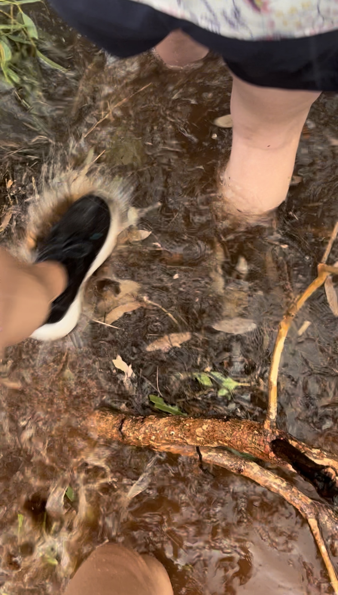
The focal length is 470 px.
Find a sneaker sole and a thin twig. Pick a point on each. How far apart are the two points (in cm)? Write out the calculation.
Sneaker sole: at (78, 300), depth ≈ 81.3 cm
Thin twig: at (114, 108), depth ≈ 84.0 cm
Gap across the image ≈ 34.6 cm
Depth gap = 84.0 - 81.3 = 2.7 cm
Straight-line distance = sqrt(gap across the image^2 + depth gap^2) = sqrt(34.6^2 + 2.7^2) = 34.7 cm
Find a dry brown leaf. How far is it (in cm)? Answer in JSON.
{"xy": [169, 341], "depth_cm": 79.7}
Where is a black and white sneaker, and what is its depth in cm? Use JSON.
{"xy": [76, 258], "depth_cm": 81.6}
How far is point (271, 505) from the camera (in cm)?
77.2
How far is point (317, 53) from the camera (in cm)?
47.3
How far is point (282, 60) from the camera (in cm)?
47.4
